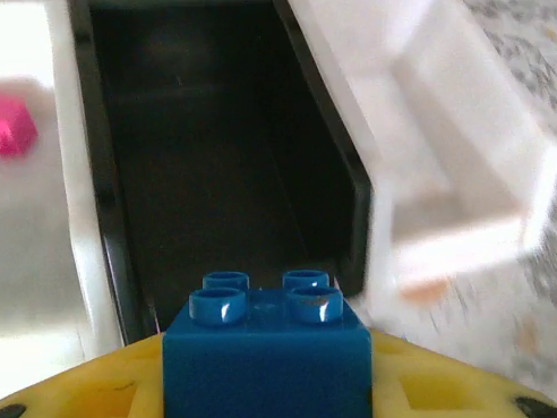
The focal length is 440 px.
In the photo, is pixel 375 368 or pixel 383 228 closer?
pixel 375 368

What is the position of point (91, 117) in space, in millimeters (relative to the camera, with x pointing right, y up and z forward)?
(-83, 41, 190)

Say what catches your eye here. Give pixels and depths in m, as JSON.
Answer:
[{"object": "blue lego", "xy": [267, 353], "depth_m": 0.062}, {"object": "black container", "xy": [213, 156], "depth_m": 0.283}]

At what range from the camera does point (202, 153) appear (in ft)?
0.928

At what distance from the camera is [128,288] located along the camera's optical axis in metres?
0.179

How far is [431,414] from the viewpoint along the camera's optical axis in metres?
0.061

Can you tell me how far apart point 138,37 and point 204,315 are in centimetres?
22.3

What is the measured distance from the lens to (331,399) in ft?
0.205

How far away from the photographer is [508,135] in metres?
0.264

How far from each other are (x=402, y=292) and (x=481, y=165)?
9.8 centimetres

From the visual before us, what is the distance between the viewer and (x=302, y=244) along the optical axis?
26.8 centimetres

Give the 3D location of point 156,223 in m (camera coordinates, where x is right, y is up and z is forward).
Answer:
(-0.071, -0.008, 0.255)

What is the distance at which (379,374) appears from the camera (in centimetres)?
7.2

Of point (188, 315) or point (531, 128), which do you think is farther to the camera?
point (531, 128)

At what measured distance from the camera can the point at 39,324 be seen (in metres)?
0.218

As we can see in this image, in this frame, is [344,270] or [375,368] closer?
[375,368]

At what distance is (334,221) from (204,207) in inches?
3.29

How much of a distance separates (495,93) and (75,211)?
24.3 centimetres
